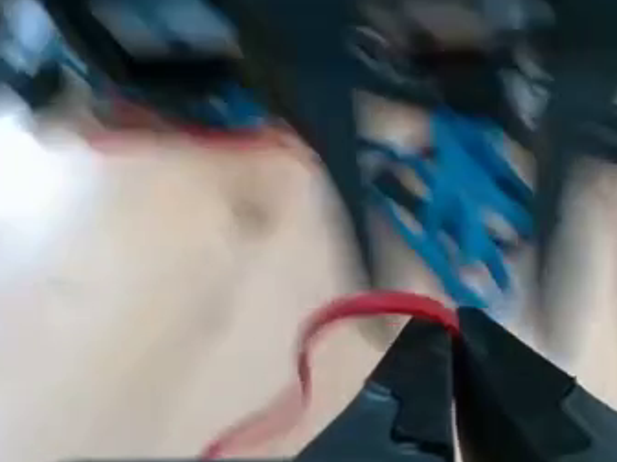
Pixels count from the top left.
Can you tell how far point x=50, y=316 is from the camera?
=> approx. 13.0 in
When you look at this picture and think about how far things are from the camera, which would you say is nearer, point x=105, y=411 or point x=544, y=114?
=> point x=544, y=114
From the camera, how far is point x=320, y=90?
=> approx. 5.1 in
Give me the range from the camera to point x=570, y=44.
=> approx. 4.8 in
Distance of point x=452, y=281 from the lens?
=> approx. 14.7 in
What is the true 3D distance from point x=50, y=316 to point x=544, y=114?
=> approx. 11.2 in
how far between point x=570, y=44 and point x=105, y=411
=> approx. 10.1 in
